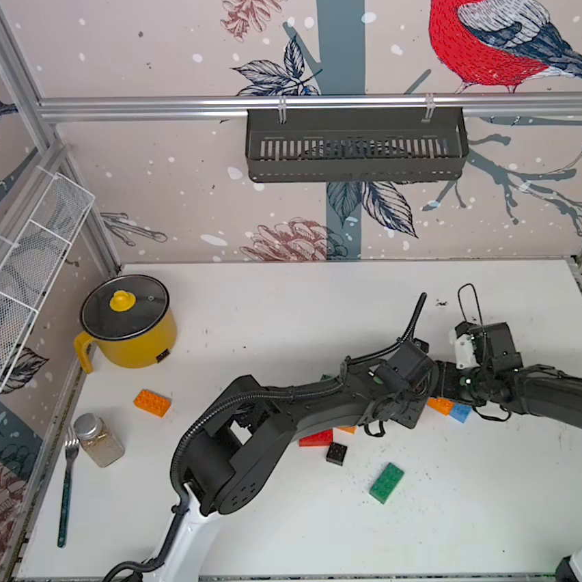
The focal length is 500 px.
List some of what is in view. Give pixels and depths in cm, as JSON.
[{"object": "green lego brick", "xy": [383, 486], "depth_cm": 86.7}, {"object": "white wire mesh shelf", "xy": [20, 272], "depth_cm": 90.2}, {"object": "yellow pot with black lid", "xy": [130, 320], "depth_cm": 98.1}, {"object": "orange lego brick", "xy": [151, 402], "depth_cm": 97.2}, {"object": "black hanging wire basket", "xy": [322, 144], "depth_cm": 107.8}, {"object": "small glass spice jar", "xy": [94, 434], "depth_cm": 83.5}]
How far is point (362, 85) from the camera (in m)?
0.947
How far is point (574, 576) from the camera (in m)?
0.656
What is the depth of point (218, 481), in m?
0.526
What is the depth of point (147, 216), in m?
1.166
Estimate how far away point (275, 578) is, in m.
0.813
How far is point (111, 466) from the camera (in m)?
0.909
